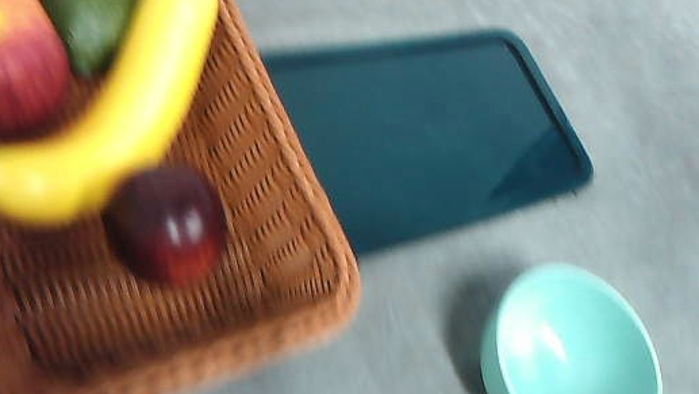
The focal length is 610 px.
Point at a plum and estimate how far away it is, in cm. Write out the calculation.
Location: (166, 225)
Opposite edges: (148, 171), (186, 284)
Size in pixels = sqrt((186 - 148)^2 + (284 - 171)^2) = 119 px
True size: about 6.0 cm
Distance = focal length * true size / size in pixels = 610 * 6.0 / 119 = 30.8 cm
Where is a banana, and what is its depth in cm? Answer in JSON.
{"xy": [104, 100], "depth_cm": 33.4}
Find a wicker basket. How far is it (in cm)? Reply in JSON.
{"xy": [267, 241], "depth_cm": 36.7}
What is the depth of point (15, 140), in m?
0.32
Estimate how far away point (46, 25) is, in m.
0.31
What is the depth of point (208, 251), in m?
0.32
